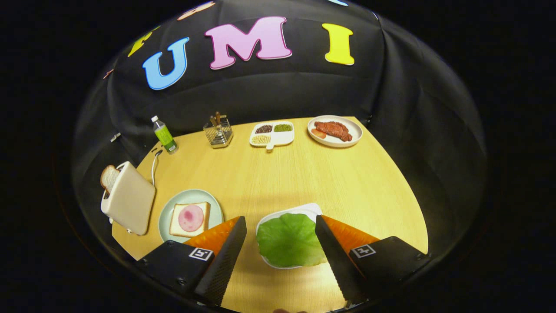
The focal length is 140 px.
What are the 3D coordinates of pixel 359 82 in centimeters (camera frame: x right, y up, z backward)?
(40.6, 48.2, -55.8)

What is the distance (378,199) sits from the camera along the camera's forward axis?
284mm

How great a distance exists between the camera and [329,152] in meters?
0.435

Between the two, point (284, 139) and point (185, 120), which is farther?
point (185, 120)

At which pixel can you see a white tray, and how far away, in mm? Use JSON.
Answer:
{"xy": [304, 210], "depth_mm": 290}

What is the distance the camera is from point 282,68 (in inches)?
19.80

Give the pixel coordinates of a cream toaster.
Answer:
(130,199)

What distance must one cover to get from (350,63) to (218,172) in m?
0.807

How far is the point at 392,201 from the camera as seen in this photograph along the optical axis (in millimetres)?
268

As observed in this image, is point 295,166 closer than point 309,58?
Yes

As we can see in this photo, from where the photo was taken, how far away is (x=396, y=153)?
0.636 m

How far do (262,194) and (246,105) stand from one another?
51.8 cm

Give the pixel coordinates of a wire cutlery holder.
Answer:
[218,131]

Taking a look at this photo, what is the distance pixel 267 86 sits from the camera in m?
0.569

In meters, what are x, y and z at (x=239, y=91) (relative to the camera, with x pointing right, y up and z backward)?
(-0.202, 0.384, -0.570)

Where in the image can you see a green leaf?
(289, 239)

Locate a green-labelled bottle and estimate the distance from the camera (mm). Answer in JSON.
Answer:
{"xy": [164, 134], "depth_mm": 461}

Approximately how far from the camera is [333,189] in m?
0.332

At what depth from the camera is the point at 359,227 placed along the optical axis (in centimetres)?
24.1

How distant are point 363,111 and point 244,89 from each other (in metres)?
0.673

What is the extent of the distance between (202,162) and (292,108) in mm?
509

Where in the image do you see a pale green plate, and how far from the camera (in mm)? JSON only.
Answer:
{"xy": [167, 217], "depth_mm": 258}

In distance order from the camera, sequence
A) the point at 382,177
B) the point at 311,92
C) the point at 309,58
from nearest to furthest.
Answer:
the point at 382,177 < the point at 309,58 < the point at 311,92
